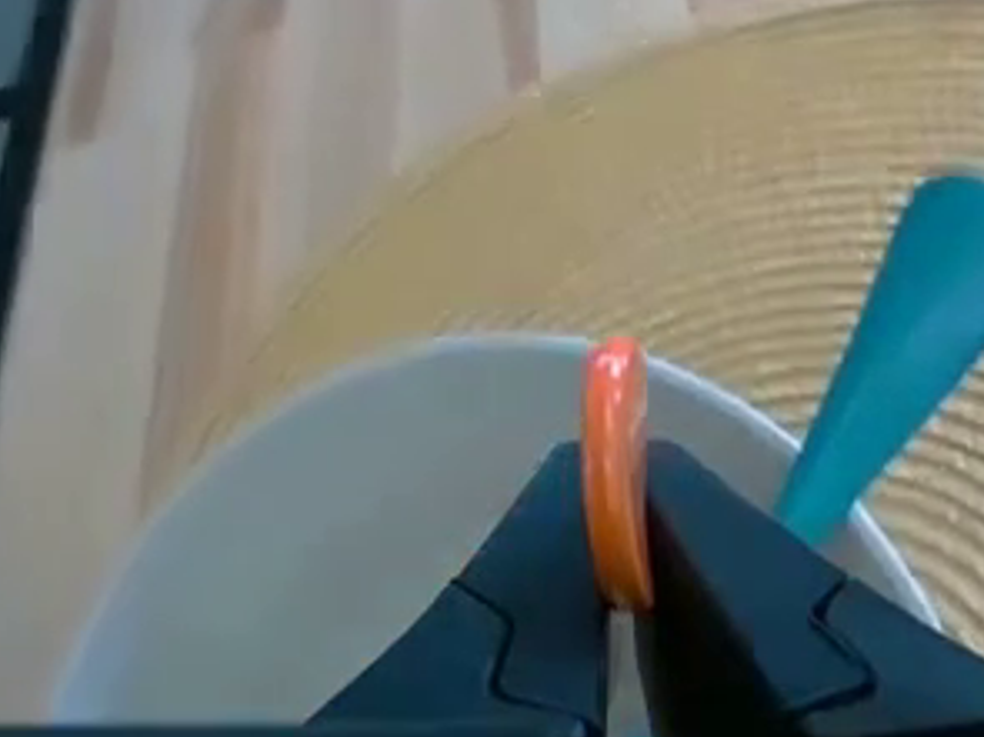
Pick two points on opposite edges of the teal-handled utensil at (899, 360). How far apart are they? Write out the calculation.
True span ≈ 1.6 cm
Edge pixels: (851, 336), (955, 388)
Span in pixels = √((955 − 851)² + (388 − 336)²) = 116 px
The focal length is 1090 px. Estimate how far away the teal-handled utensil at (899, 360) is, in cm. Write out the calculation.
Depth = focal length × true span / span in pixels = 1090 × 1.6 / 116 = 15.0 cm
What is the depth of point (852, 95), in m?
0.26
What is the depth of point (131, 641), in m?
0.21
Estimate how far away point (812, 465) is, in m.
0.16
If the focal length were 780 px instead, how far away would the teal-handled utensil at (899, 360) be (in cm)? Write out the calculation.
Depth = focal length × true span / span in pixels = 780 × 1.6 / 116 = 10.8 cm
